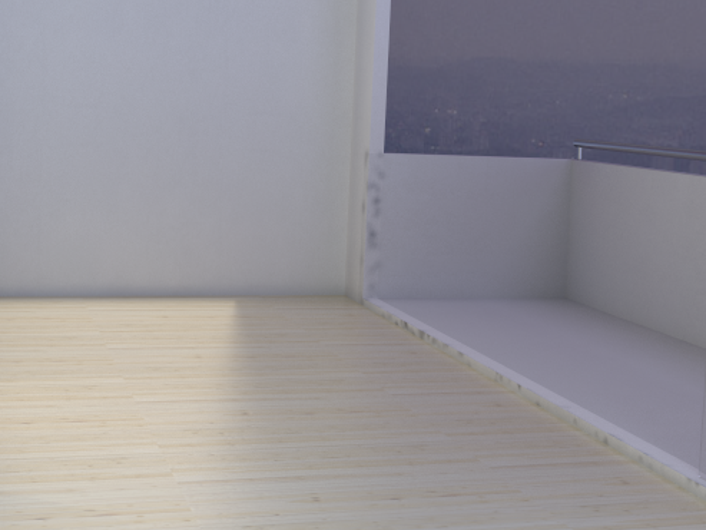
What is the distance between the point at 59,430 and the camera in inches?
153

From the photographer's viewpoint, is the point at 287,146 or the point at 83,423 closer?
the point at 83,423

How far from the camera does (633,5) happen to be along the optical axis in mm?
9033

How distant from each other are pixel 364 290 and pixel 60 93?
179 cm

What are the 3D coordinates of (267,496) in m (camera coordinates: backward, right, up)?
(-3.35, -0.22, -0.60)

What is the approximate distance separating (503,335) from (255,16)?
214 cm

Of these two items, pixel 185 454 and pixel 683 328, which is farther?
pixel 683 328

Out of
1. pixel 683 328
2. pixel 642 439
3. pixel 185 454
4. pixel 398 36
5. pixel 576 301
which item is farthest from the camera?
pixel 398 36

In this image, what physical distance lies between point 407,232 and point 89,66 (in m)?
1.79

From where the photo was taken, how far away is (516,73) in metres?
9.59

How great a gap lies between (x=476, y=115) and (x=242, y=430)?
6205mm

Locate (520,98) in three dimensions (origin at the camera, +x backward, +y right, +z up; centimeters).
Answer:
(-959, 128, 127)

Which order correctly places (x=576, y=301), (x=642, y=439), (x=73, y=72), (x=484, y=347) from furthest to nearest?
(x=576, y=301) → (x=73, y=72) → (x=484, y=347) → (x=642, y=439)

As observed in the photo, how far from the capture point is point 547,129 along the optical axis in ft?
31.1

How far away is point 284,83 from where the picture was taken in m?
6.53

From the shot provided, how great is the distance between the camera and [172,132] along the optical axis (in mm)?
6405

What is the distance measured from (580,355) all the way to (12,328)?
240 cm

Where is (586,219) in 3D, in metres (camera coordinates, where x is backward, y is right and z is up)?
(-6.55, 1.21, 0.23)

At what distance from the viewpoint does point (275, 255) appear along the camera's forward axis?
21.8 ft

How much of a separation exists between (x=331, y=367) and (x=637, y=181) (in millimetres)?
1974

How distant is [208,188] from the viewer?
6497mm

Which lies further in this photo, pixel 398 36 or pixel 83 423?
pixel 398 36

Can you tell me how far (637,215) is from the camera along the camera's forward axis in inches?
238
